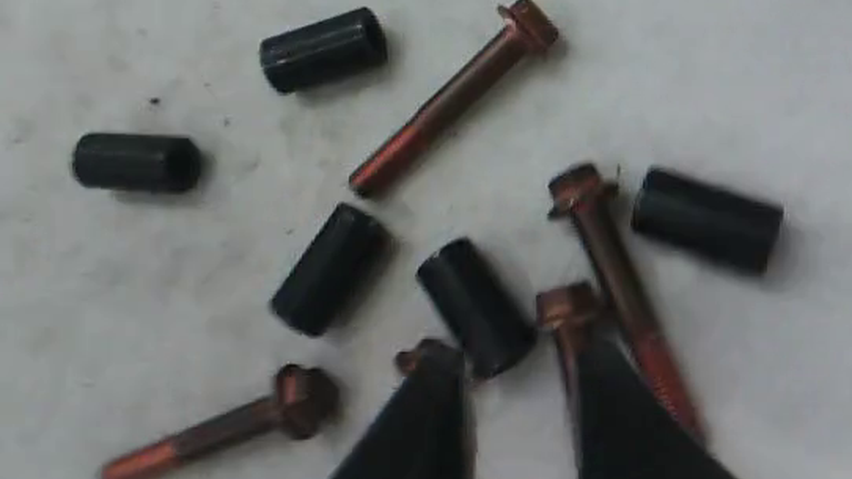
What width must the gripper clear to close on the sleeve located at [473, 303]?
Answer:
18 mm.
distance from camera to the sleeve located at [473, 303]?
Answer:
202 mm.
The sleeve located at [473, 303], length end to end?
Answer:
37 mm.
